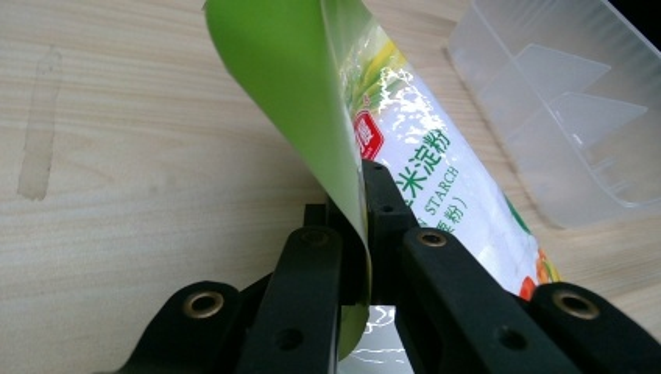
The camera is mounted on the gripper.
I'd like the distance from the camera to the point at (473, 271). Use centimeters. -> 6.5 cm
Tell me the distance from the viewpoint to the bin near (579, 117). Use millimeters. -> 310 mm
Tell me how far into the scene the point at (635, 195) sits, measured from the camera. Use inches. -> 12.2 in
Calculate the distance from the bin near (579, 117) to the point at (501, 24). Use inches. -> 5.0 in
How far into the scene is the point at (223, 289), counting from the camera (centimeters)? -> 6.3 cm
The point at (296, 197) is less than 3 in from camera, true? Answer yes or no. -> No
